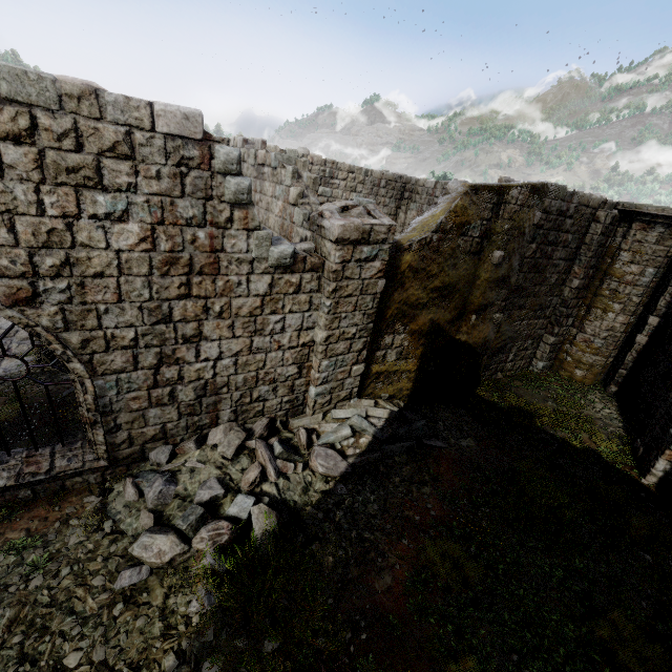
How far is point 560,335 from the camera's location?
12445 mm

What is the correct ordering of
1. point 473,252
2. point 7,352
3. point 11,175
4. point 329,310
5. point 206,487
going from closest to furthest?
point 11,175
point 206,487
point 329,310
point 473,252
point 7,352

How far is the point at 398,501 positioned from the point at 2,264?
7395mm

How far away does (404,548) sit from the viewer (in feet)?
19.0

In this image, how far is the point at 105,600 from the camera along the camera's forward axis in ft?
15.3

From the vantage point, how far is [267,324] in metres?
6.62

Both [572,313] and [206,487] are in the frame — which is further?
[572,313]

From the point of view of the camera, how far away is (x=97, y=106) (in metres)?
4.19

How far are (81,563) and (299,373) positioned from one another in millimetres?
4698

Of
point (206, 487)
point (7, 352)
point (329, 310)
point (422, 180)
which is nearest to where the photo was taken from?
point (206, 487)

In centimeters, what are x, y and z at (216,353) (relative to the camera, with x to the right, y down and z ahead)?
(-226, 33, 638)

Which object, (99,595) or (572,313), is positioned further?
(572,313)

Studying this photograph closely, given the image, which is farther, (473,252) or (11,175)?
(473,252)

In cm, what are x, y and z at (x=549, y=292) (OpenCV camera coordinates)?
(725, -148, 1141)

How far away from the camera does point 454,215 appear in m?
7.62

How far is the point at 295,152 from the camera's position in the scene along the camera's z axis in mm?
14602

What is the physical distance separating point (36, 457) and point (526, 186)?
12021 millimetres

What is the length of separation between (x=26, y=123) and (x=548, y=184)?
10.1 meters

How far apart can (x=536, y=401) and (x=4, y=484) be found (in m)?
12.8

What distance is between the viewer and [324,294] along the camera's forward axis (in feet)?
22.2

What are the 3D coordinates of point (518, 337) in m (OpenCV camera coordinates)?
(6.37, 0.06, 11.75)

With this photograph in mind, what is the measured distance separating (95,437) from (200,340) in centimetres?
254

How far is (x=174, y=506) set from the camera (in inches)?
229
